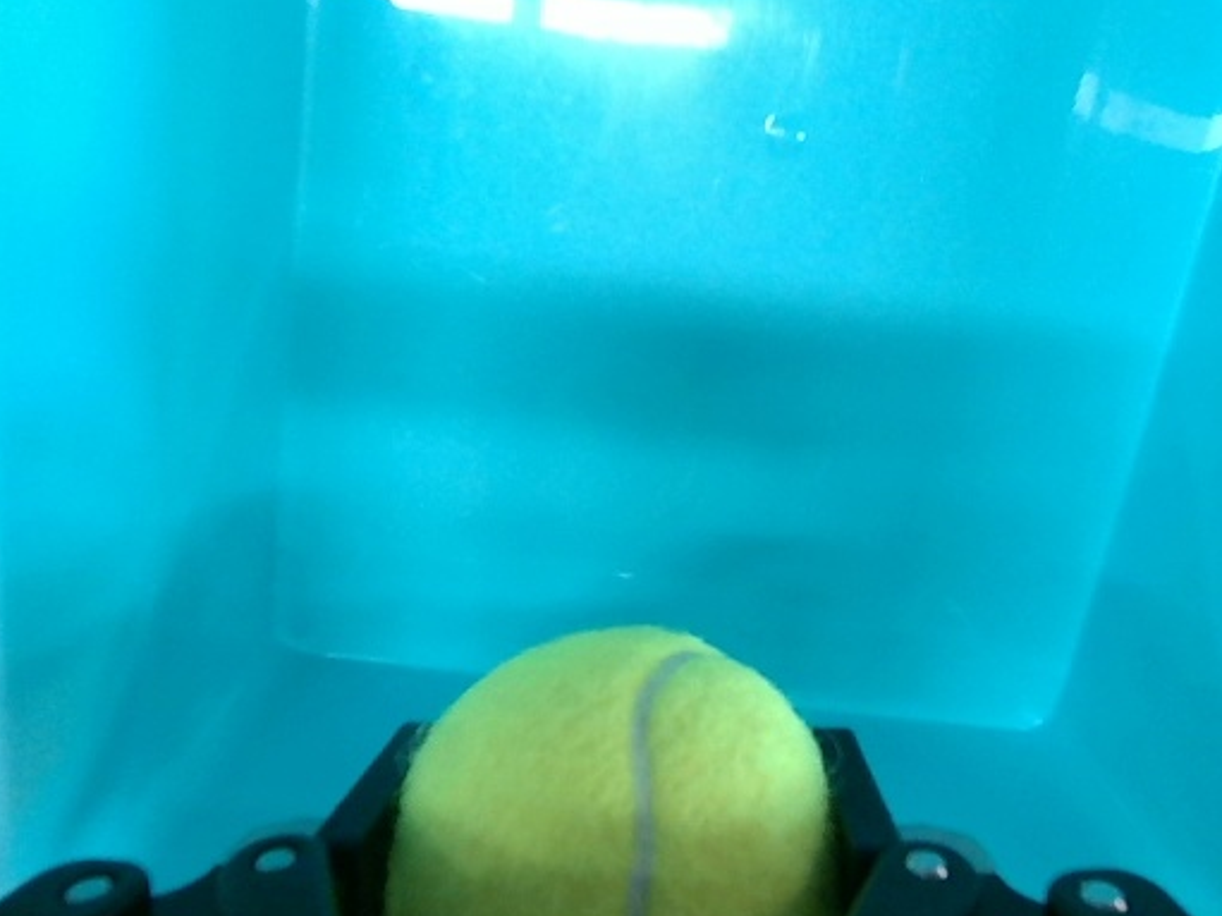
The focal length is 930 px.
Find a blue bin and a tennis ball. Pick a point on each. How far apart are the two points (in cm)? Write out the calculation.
Blue bin: pixel (893, 276), depth ≈ 23.1 cm
Tennis ball: pixel (618, 826), depth ≈ 11.6 cm
Offset in the image plane ≈ 10.7 cm
Depth offset = 23.1 - 11.6 = 11.5 cm
Straight-line distance = sqrt(offset in the image plane^2 + depth offset^2) = sqrt(10.7^2 + 11.5^2) = 15.7 cm
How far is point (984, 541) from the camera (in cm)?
25.4
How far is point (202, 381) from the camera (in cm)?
18.0
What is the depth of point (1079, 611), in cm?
26.2
